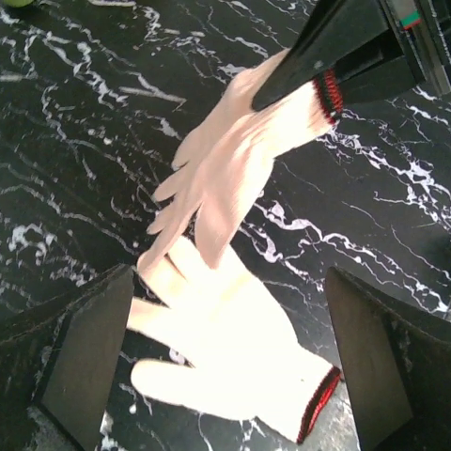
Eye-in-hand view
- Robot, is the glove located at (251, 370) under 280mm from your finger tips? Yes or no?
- yes
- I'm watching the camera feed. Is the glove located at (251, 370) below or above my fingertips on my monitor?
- In the 2D image, the glove located at (251, 370) is below the fingertips.
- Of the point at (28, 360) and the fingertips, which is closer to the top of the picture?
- The fingertips are closer to the top edge than the point at (28, 360).
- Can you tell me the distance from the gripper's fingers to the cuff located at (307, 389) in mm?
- Straight-line range from the fingertips to the cuff located at (307, 389): 219mm.
